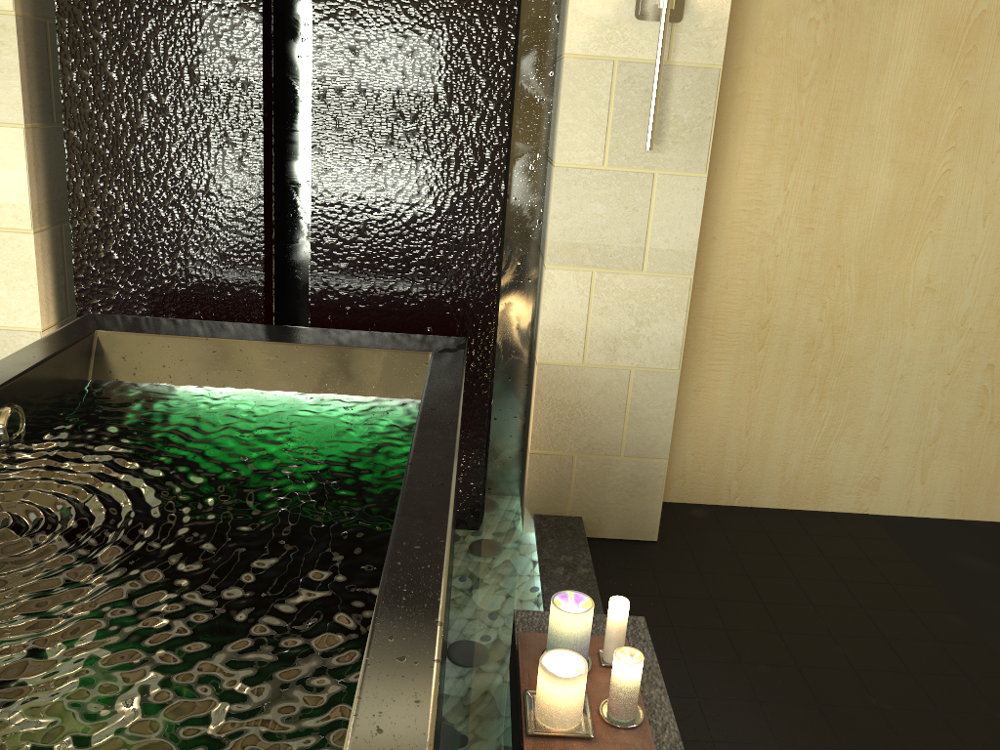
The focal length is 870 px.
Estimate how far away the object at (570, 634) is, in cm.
187.4
